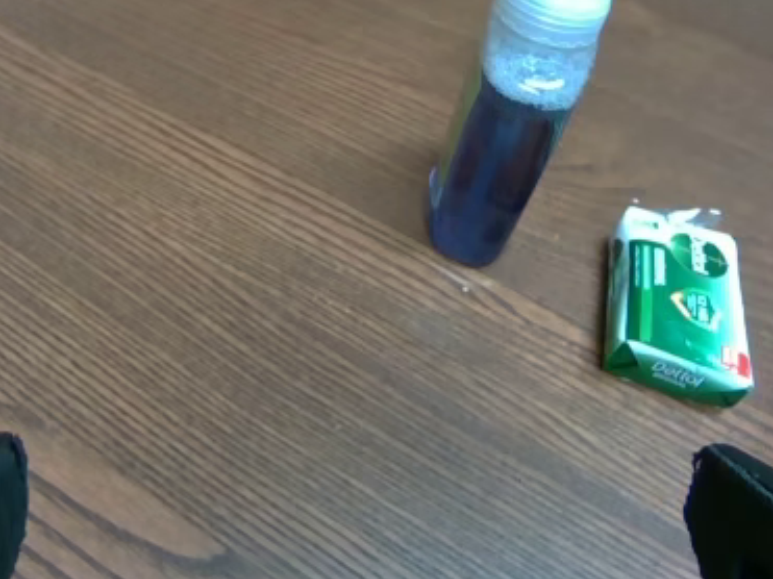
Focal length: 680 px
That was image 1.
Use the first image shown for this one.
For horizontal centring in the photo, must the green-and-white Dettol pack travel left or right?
left
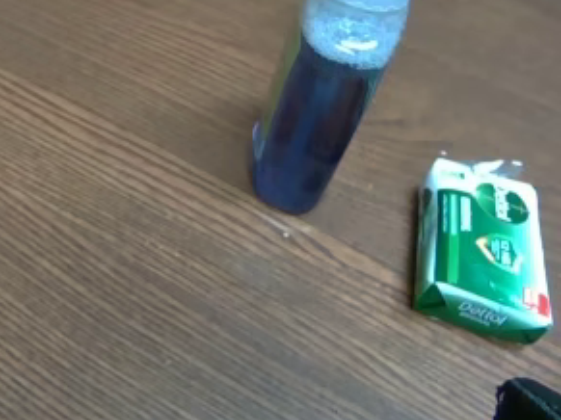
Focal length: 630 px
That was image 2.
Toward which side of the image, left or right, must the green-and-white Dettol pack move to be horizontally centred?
left
